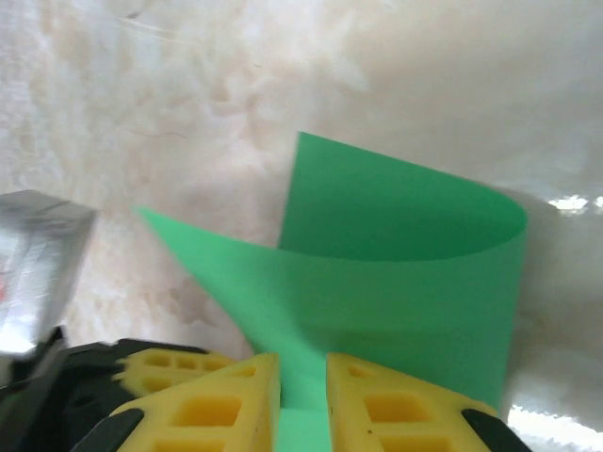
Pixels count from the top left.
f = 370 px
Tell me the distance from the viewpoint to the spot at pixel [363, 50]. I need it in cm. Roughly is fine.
Around 11 centimeters.

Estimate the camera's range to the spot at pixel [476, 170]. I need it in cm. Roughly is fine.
It's about 10 centimeters away.

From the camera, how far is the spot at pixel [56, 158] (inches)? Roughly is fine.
13 inches or so.

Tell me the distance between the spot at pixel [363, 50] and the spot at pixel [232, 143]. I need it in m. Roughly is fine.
About 0.07 meters apart.

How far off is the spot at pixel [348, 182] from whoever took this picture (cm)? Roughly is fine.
Estimated at 12 centimeters.

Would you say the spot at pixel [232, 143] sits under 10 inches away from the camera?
Yes.

